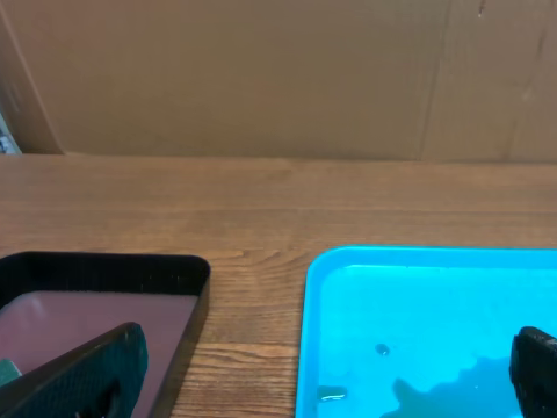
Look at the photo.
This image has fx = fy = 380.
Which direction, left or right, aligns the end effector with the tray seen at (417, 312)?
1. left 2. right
2
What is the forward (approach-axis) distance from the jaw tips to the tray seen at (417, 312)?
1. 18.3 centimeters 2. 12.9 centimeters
1
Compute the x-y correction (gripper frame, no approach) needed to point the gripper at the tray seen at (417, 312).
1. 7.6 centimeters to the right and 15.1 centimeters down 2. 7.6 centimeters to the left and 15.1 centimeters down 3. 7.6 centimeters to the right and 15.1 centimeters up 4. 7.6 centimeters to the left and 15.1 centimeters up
1
